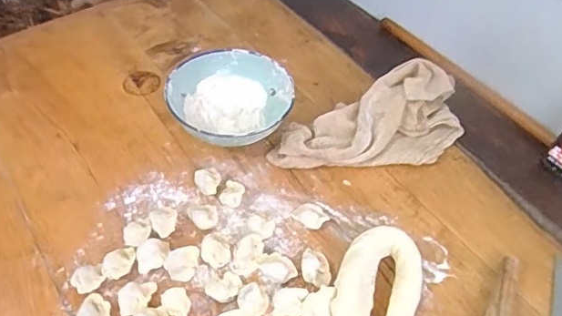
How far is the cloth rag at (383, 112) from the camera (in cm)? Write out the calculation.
Edges: (283, 169), (453, 77)
Real size ≈ 28.1 cm
Size in the image = sqrt((453 - 283)^2 + (169 - 77)^2) = 193 px
Focal length ≈ 520 px
Depth = focal length * real size / size in the image = 520 * 28.1 / 193 = 75.7 cm
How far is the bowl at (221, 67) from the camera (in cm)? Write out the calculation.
Edges: (163, 92), (295, 92)
Real size ≈ 19.3 cm
Size in the image = 295 - 163 = 132 px
Depth = focal length * real size / size in the image = 520 * 19.3 / 132 = 76.0 cm
